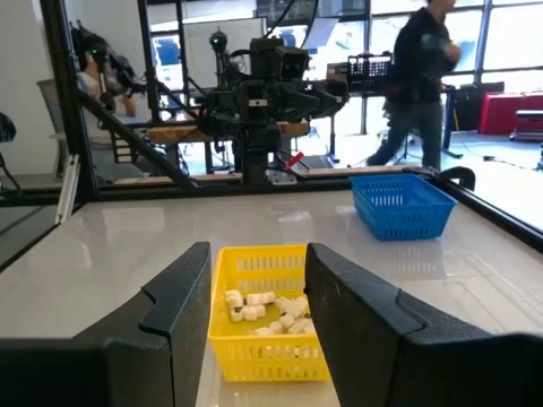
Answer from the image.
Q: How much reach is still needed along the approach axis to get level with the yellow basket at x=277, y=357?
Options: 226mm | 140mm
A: 140mm
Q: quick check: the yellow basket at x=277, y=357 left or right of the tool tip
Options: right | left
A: right
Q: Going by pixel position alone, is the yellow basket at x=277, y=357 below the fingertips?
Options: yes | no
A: yes
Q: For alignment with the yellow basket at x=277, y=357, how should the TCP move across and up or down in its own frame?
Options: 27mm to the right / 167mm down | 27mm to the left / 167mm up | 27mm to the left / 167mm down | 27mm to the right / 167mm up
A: 27mm to the right / 167mm down
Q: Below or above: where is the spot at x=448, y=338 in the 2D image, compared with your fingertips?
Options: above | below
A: below
